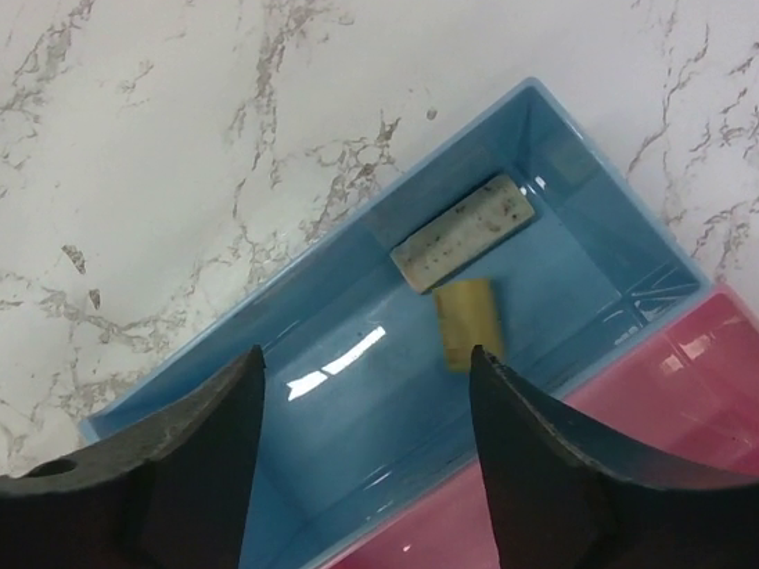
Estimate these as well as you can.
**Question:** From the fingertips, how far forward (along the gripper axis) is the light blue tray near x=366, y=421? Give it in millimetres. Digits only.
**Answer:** 22

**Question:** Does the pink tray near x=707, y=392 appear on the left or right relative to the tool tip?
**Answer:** right

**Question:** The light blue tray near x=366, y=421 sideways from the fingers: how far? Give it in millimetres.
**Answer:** 1 left

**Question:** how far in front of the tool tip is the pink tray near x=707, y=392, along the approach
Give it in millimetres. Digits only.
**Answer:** 19

